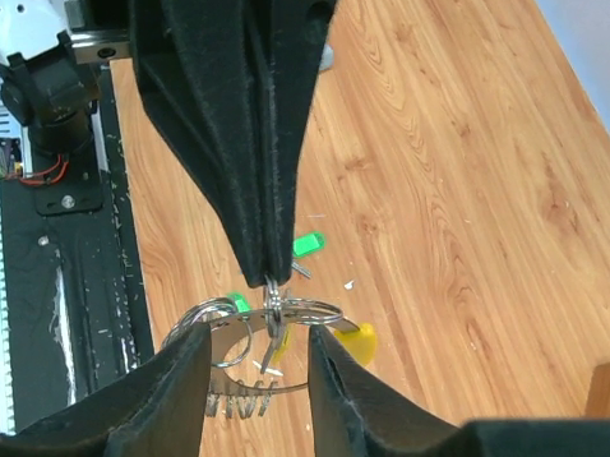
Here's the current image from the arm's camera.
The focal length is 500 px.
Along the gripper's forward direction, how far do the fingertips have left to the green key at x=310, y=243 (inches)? 12.6 in
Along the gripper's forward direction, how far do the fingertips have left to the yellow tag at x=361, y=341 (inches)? 1.0 in
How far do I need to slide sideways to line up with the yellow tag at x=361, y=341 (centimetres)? 3.9 cm right
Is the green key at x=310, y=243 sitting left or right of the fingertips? Right
